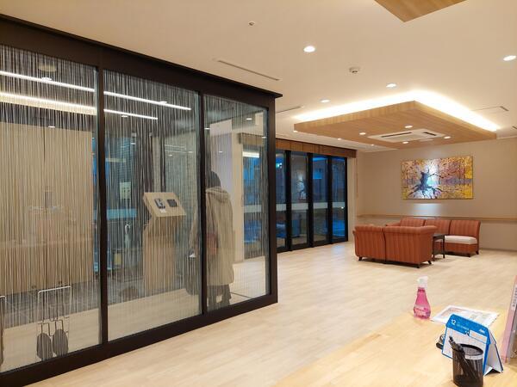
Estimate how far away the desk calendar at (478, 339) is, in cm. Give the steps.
Endpoints: (443, 339), (503, 368)
Real span ≈ 23.3 cm
Apparent span = √((503 - 443)² + (368 - 339)²) = 67 px
Focal length ≈ 360 px
Distance = focal length × real span / apparent span = 360 × 23.3 / 67 = 125.2 cm
